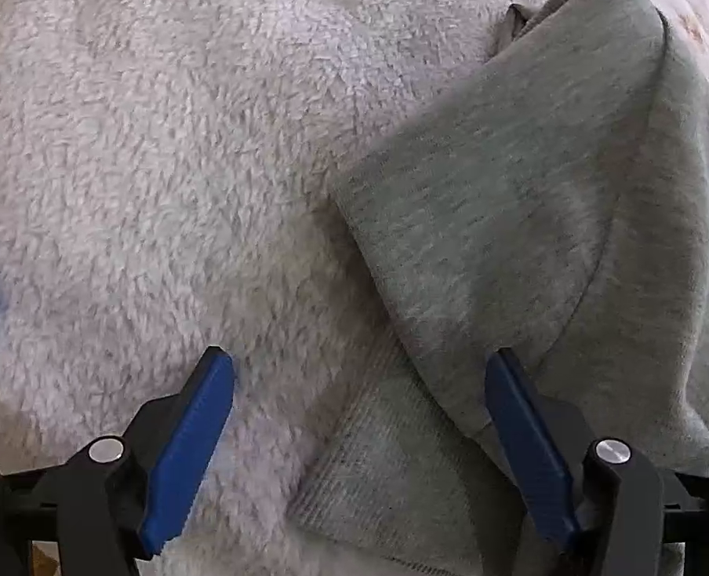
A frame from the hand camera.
(1) Depth estimate for the surface at 285,35, please. Tell me briefly.
Solution: 14 cm, roughly.
(2) For this image, determine the depth of the surface at 418,416. Tell me briefly.
Solution: 14 cm, roughly.
(3) Estimate how far from the lens the grey garment at pixel 539,231 is. Tell me briefly.
Solution: Close to 13 cm.
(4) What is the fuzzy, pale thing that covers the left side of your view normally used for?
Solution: Keeping warm or covering a bed.
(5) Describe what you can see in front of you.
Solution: A grey piece of clothing with a ribbed edge lies loosely folded on a fluffy, pale blanket-like surface. The two black gripper fingers with blue pads reach in from the bottom of the view, with the right one over the grey fabric and the left one over the fluffy surface.
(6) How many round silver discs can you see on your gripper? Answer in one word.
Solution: Two
